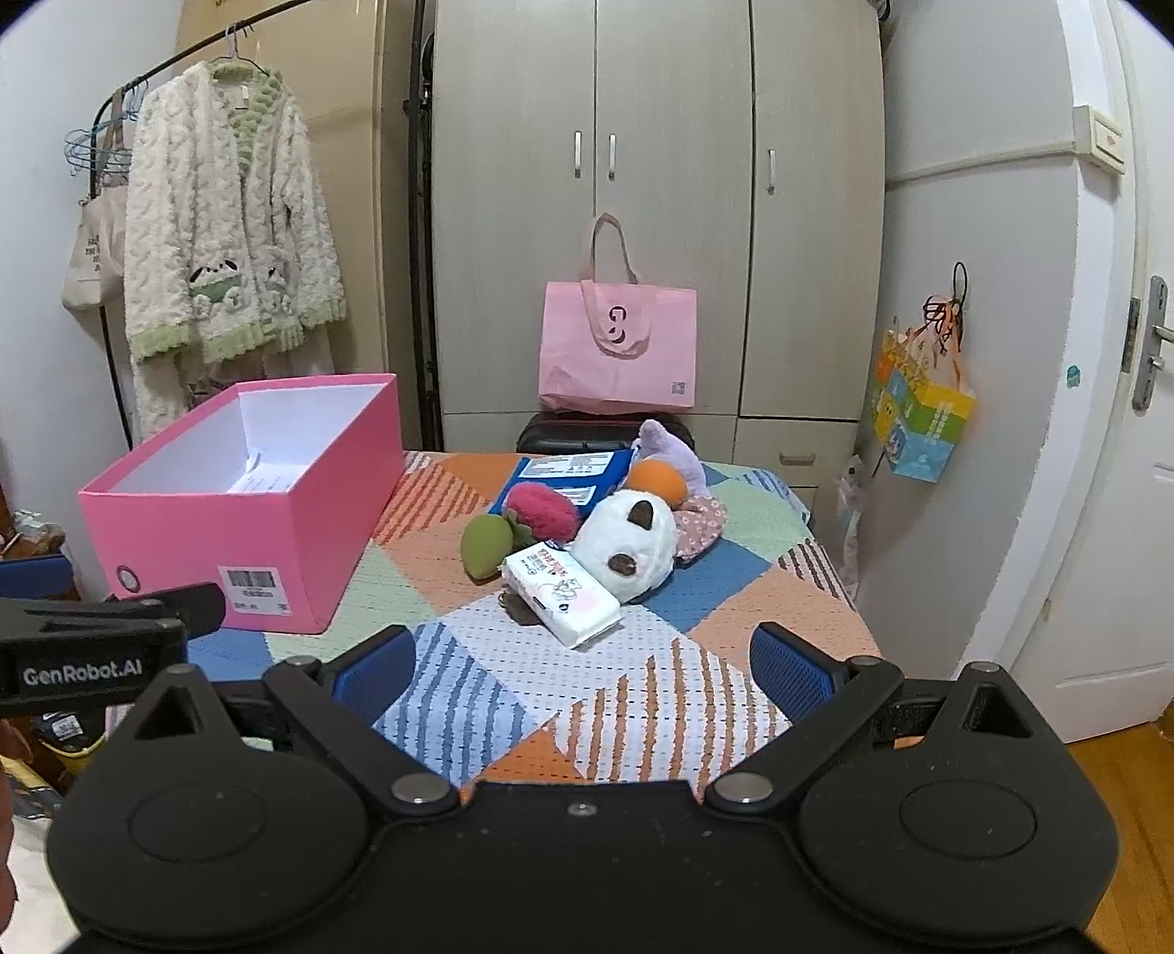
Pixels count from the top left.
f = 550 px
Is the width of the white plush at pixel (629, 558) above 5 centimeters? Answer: yep
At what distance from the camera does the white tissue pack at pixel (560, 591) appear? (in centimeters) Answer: Somewhere near 36.3 centimeters.
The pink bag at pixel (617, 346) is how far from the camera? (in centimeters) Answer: It's about 107.7 centimeters away.
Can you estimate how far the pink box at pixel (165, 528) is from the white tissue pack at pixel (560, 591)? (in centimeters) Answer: My estimate is 28.2 centimeters.
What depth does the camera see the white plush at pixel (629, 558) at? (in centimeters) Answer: That's 36.1 centimeters.
